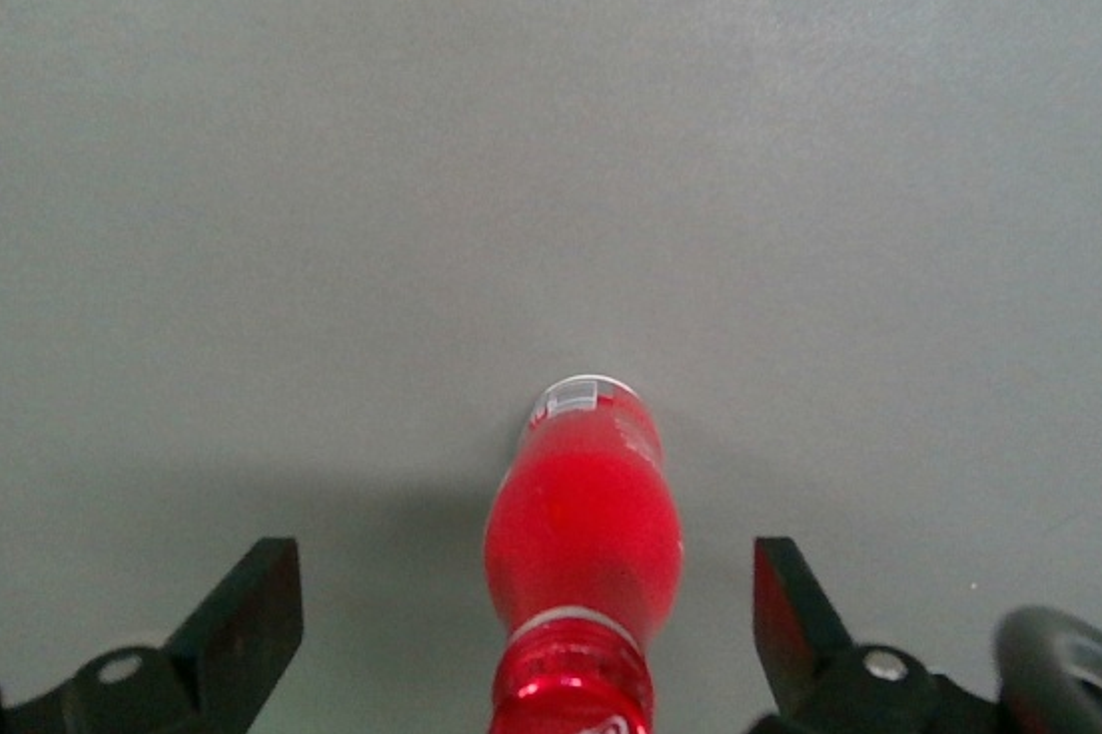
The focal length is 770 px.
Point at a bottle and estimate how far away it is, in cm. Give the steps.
Pixel: (585, 525)
Opposite edges: (486, 570), (679, 570)
Size in the image = 679 - 486 = 193 px
Physical size ~ 4.5 cm
Distance = focal length * physical size / size in the image = 770 * 4.5 / 193 = 18.0 cm
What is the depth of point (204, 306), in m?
0.306
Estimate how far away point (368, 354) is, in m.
0.307
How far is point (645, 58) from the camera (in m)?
0.296
